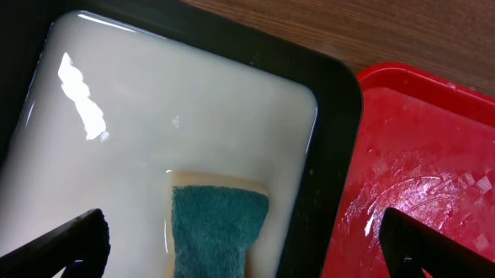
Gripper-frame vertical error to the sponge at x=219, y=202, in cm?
You'd move 2.6 centimetres down.

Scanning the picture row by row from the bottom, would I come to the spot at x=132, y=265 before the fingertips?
Yes.

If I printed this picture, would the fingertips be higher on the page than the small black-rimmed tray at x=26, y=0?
No.

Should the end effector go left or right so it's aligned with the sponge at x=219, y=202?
I'd say left.

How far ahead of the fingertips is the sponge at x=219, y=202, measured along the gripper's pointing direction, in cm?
About 4.0 centimetres.

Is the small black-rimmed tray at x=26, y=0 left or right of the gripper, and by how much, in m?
Best guess: 0.106 metres left.

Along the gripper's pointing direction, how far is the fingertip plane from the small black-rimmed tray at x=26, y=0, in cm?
Close to 7.6 centimetres.

